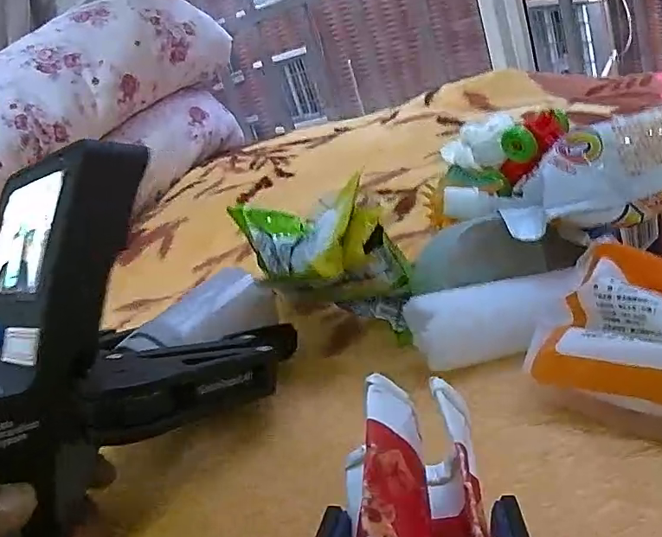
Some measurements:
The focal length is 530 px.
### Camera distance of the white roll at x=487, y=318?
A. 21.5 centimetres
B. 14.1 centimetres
A. 21.5 centimetres

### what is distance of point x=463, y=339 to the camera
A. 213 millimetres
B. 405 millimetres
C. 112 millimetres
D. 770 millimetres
A. 213 millimetres

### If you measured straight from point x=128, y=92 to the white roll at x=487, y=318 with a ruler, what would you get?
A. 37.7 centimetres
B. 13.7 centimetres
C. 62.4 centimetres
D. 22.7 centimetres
C. 62.4 centimetres

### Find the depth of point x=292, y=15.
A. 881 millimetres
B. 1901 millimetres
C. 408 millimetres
A. 881 millimetres

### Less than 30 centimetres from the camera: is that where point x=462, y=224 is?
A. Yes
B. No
A. Yes

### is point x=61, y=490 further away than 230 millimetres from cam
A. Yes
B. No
B. No

